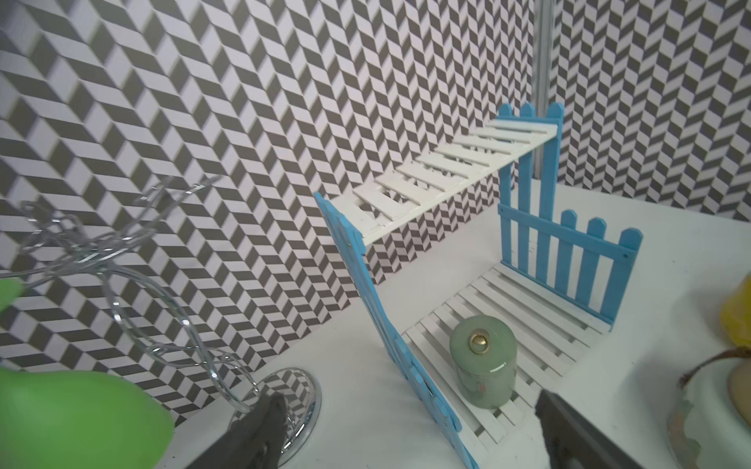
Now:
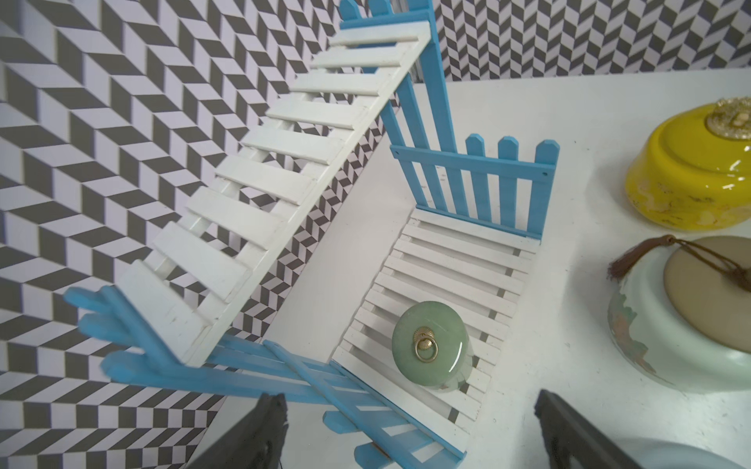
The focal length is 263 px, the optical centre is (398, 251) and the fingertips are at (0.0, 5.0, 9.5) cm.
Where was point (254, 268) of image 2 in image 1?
[411, 211]
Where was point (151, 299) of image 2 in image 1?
[350, 210]
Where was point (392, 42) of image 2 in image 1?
[528, 131]
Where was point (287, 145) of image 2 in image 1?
[444, 164]
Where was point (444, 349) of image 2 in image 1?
[493, 350]
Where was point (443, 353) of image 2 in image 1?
[492, 352]
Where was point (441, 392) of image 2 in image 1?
[474, 405]
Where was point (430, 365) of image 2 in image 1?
[478, 357]
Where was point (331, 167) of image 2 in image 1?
[469, 180]
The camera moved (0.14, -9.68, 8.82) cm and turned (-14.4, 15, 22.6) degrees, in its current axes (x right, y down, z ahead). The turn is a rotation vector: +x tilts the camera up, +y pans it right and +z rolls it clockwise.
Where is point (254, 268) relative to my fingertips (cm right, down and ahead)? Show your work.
Match in image 1: (411, 211)
Lens distortion: small
With the camera's turn undone = (411, 211) rotated by (14.4, -15, -22.6) degrees = (309, 150)
Parallax in y = 150 - 268 = -118 px
Pixels from centre = 150 - 251 = -101 px
Depth = (focal length * move down - pixels from centre * move ahead) / parallax = (263 * (-9.68) - (-101) * 8.82) / (-118) = (-2545.84 - (-890.82)) / (-118) = -1655.02 / (-118) = 14.0 cm
Right of the camera = (x - centre x) * depth / focal length = (254 - 398) * 14.0 / 263 = -7.7 cm
Down from the camera = (y - centre y) * depth / focal length = (268 - 251) * 14.0 / 263 = 0.9 cm
From the fingertips = (right, down, depth) - fingertips = (-7.7, 0.9, 14.0) - (0.0, 5.0, 9.5) = (-7.7, -4.1, 4.5) cm
Between the fingers? no
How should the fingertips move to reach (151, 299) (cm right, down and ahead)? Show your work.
Match in image 1: (350, 210)
Lens distortion: small
With the camera's turn undone = (350, 210) rotated by (14.4, -15, -22.6) degrees = (240, 173)
Parallax in y = 173 - 299 = -126 px
Pixels from centre = 173 - 251 = -78 px
Depth = (focal length * move down - pixels from centre * move ahead) / parallax = (263 * (-9.68) - (-78) * 8.82) / (-126) = (-2545.84 - (-687.96)) / (-126) = -1857.88 / (-126) = 14.7 cm
Right of the camera ~ -13.9 cm
Down from the camera ~ 2.5 cm
From the fingertips = (right, down, depth) - fingertips = (-13.9, 2.5, 14.7) - (0.0, 5.0, 9.5) = (-13.9, -2.5, 5.2) cm
Between the fingers? no
